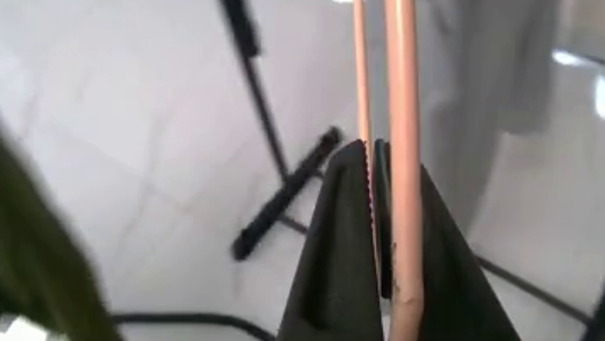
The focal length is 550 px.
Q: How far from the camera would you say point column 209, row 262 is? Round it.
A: Depth: 128cm.
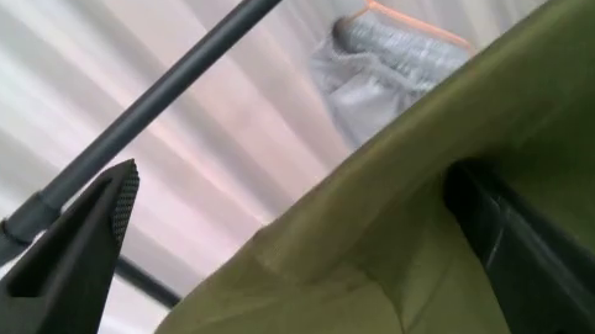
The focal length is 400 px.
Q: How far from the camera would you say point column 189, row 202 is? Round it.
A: Depth: 121cm.
